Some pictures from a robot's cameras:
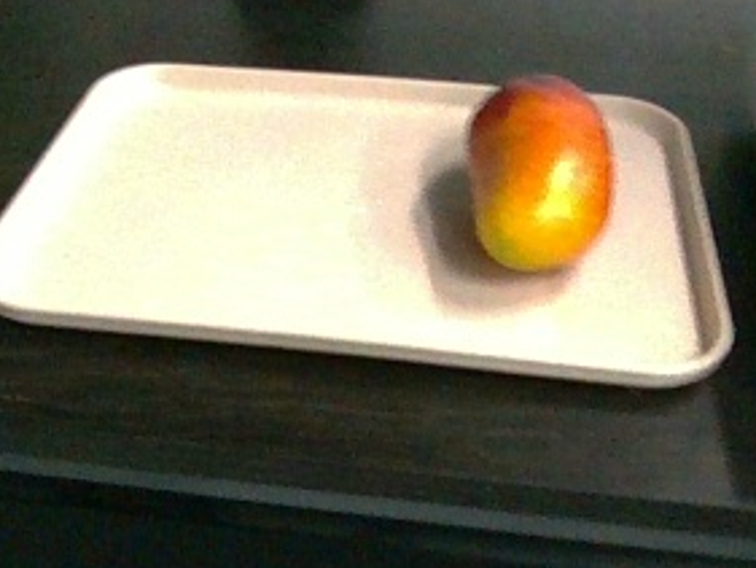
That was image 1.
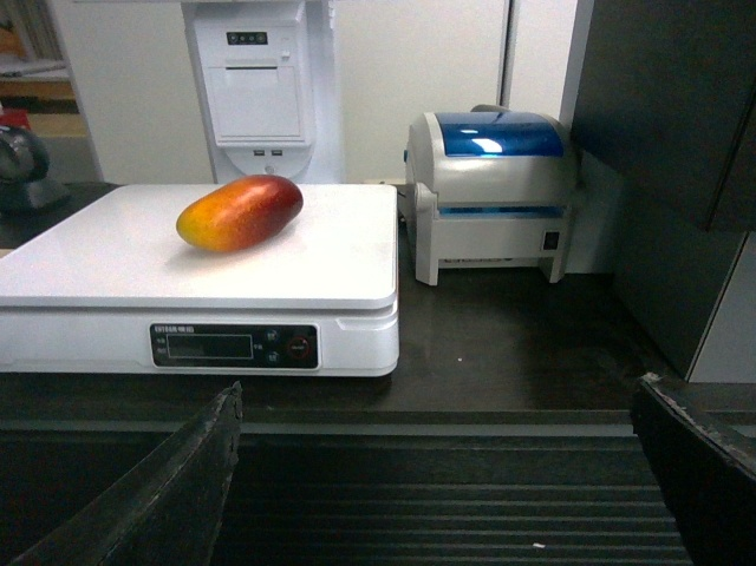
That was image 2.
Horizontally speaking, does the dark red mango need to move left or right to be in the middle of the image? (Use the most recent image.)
right

